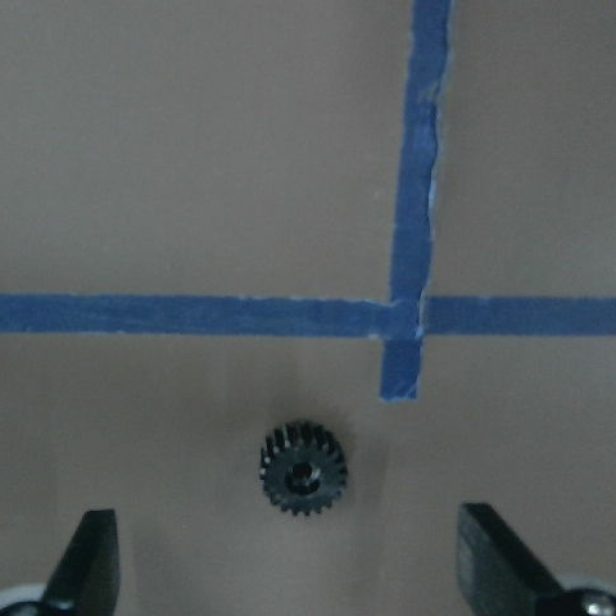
Give me the in-plane correction for aiming the gripper at the small black toothed bearing gear seen at column 303, row 471.

0.005 m to the right and 0.017 m up.

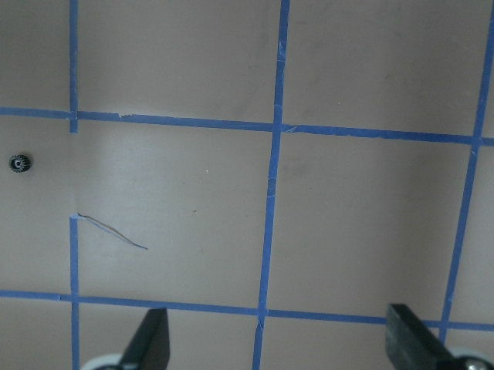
Give me the in-plane correction for aiming the gripper at the small black toothed bearing gear seen at column 19, row 163.

0.294 m to the left and 0.052 m up.

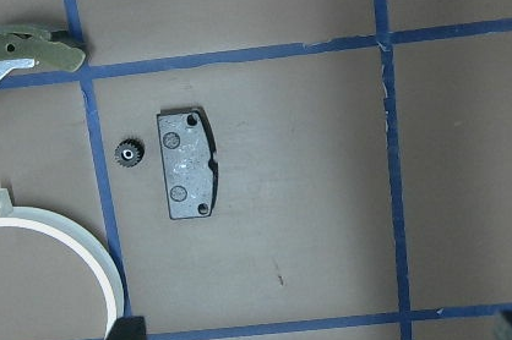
Give me the in-plane correction for aiming the gripper at the small black toothed bearing gear seen at column 130, row 151.

0.128 m to the left and 0.000 m up.

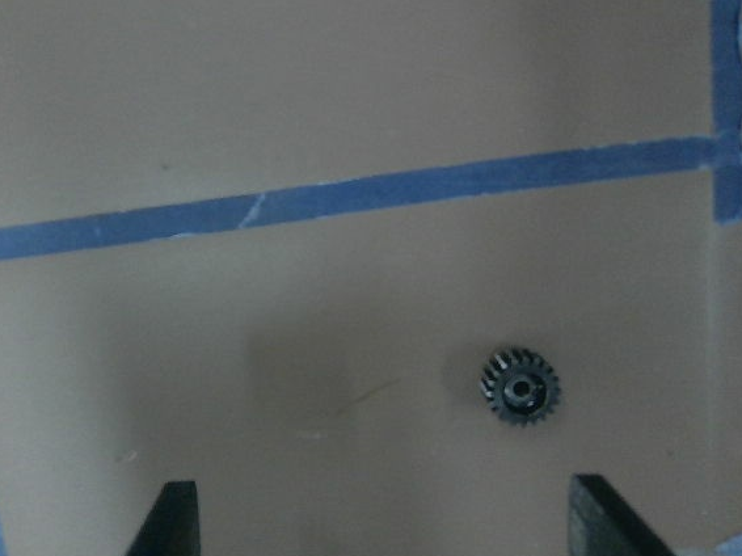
Give me the in-plane correction for aiming the gripper at the small black toothed bearing gear seen at column 518, row 383.

0.044 m to the right and 0.021 m up.

